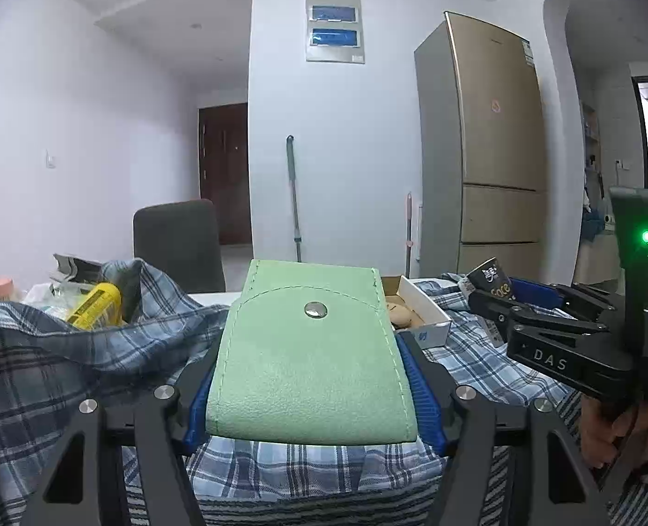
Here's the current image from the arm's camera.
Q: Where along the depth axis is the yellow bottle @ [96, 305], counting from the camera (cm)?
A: roughly 23.9 cm
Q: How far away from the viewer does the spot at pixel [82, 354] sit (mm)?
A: roughly 168 mm
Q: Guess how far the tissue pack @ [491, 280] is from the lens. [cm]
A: roughly 20.0 cm
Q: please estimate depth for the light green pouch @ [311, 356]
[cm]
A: roughly 9.7 cm
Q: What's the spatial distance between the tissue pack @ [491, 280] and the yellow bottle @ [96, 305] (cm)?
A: roughly 39.1 cm
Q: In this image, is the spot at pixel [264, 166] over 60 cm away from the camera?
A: yep
